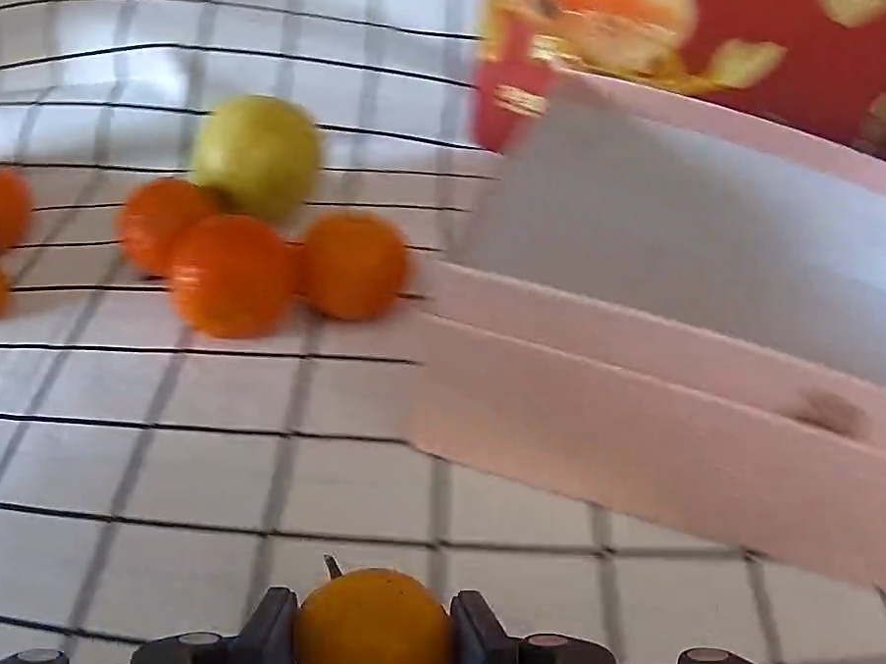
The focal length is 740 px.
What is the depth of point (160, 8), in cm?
35.2
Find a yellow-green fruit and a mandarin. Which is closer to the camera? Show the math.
Yellow-green fruit: pixel (255, 150), depth ≈ 28.7 cm
Mandarin: pixel (234, 270), depth ≈ 24.1 cm
Depths: 24.1 < 28.7
Closer: mandarin
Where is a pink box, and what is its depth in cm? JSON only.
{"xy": [637, 319], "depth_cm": 16.5}
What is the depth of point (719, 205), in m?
0.308
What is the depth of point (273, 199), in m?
0.299
